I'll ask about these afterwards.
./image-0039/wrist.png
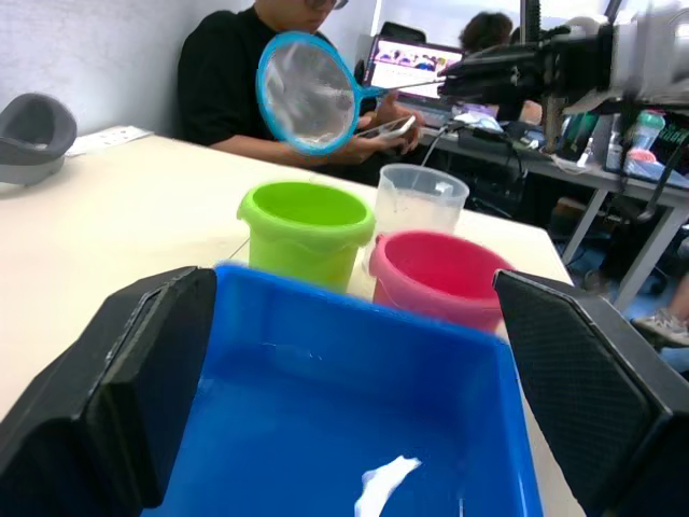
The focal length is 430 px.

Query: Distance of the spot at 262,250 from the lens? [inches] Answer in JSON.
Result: {"estimate_in": 14}
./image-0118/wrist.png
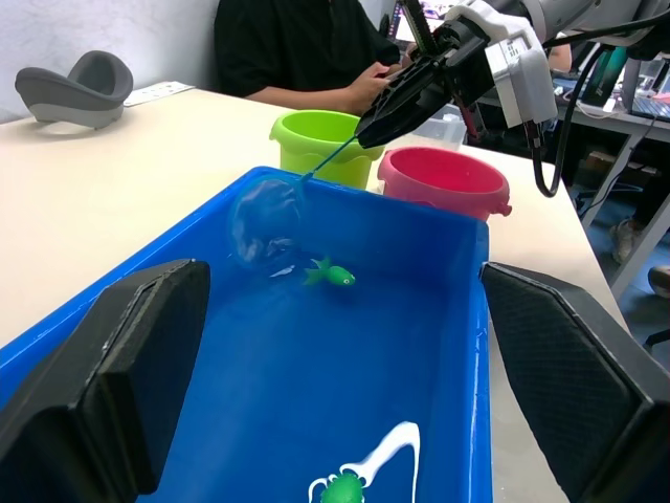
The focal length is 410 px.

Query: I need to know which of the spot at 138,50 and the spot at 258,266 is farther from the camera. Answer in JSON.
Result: {"estimate": "spot at 138,50"}
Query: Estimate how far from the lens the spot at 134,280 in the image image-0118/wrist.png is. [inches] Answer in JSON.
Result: {"estimate_in": 3}
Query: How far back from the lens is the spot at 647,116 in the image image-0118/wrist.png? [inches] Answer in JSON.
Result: {"estimate_in": 42}
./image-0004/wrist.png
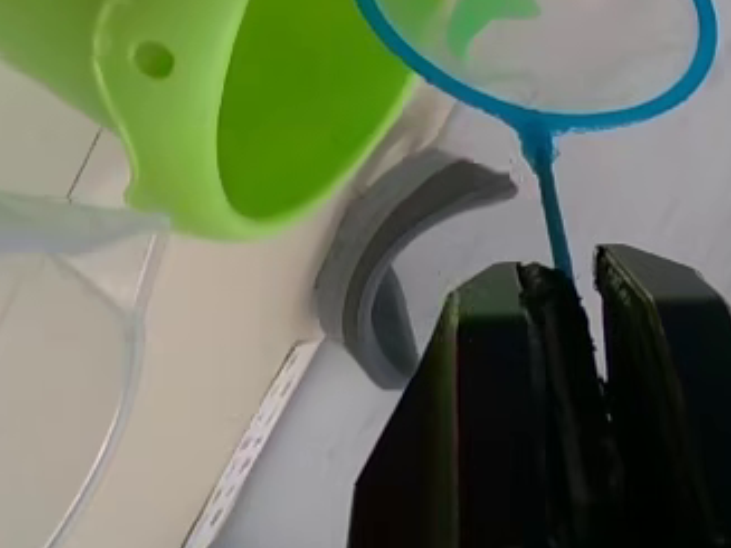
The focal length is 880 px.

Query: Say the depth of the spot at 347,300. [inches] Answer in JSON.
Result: {"estimate_in": 23}
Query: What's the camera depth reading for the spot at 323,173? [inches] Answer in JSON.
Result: {"estimate_in": 8}
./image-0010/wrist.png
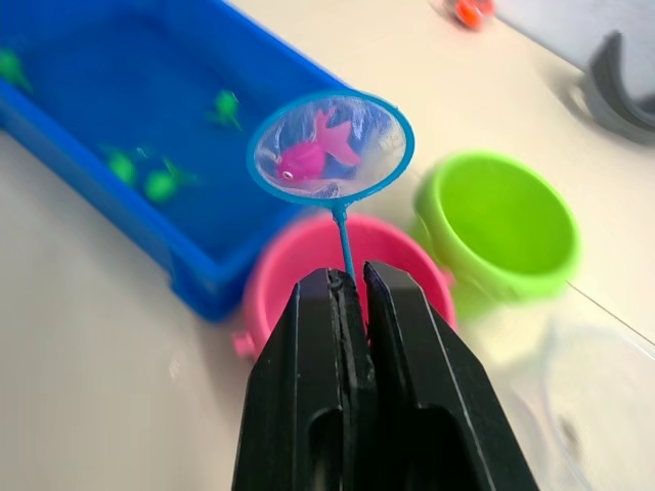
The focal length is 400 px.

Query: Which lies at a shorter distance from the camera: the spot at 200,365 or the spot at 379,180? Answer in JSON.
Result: {"estimate": "spot at 379,180"}
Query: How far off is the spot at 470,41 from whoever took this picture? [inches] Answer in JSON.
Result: {"estimate_in": 23}
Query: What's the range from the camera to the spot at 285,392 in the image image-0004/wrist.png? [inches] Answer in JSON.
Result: {"estimate_in": 28}
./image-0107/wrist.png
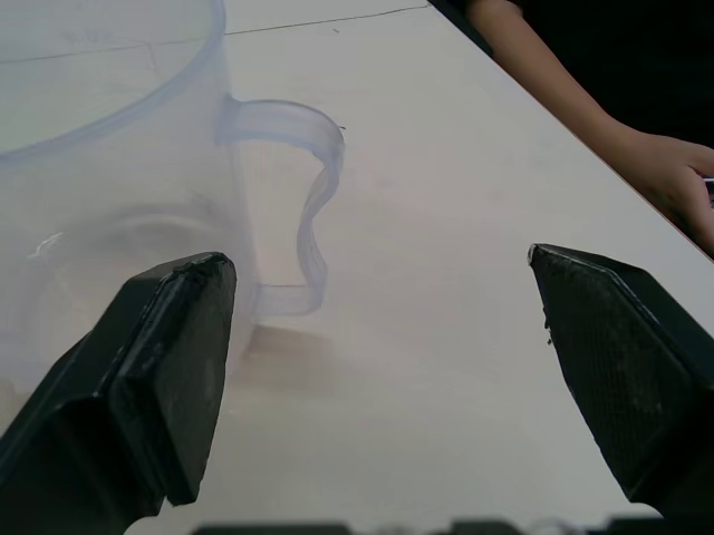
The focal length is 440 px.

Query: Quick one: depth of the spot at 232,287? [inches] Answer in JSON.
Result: {"estimate_in": 4}
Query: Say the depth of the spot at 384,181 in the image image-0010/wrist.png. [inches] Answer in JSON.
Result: {"estimate_in": 7}
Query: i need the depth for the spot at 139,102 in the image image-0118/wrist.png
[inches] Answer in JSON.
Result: {"estimate_in": 28}
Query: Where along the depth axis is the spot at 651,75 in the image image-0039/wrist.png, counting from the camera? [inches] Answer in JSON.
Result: {"estimate_in": 10}
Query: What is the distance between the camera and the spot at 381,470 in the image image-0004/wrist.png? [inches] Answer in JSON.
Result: {"estimate_in": 3}
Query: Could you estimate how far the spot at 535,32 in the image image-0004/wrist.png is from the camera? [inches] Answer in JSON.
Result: {"estimate_in": 7}
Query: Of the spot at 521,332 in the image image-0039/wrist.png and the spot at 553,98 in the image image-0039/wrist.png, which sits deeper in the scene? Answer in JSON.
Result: {"estimate": "spot at 553,98 in the image image-0039/wrist.png"}
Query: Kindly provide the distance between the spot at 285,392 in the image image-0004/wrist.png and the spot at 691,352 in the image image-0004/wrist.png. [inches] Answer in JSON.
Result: {"estimate_in": 26}
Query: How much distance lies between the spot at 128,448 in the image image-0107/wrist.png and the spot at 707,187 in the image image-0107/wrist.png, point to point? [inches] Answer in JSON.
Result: {"estimate_in": 21}
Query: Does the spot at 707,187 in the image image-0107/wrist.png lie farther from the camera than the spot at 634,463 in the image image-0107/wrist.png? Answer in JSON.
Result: {"estimate": true}
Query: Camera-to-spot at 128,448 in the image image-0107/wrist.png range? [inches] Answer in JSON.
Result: {"estimate_in": 2}
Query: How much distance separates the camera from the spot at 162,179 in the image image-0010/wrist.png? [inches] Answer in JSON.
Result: {"estimate_in": 12}
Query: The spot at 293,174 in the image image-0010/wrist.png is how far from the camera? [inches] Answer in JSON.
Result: {"estimate_in": 7}
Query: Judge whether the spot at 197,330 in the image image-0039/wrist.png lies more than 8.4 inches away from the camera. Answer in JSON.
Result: {"estimate": false}
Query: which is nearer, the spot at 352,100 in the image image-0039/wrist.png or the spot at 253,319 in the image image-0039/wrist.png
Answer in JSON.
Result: {"estimate": "spot at 253,319 in the image image-0039/wrist.png"}
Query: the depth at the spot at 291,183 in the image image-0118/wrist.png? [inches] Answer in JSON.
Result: {"estimate_in": 12}
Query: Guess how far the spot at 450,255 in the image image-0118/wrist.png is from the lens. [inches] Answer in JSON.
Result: {"estimate_in": 12}
